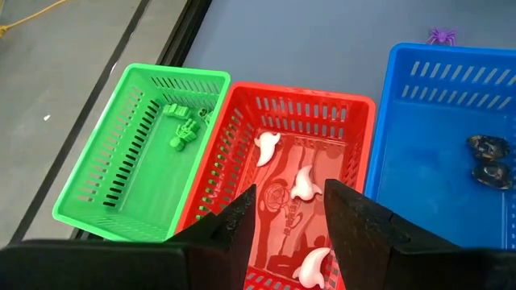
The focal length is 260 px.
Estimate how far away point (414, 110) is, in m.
0.226
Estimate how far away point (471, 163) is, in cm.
20.1
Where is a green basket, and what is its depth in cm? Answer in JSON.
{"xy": [122, 197], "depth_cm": 25.6}
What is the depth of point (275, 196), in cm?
22.6
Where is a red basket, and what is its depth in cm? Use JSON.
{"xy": [323, 120], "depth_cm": 21.4}
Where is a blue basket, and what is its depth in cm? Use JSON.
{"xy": [448, 97], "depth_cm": 21.4}
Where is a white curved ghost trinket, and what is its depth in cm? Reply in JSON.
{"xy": [266, 142], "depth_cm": 23.8}
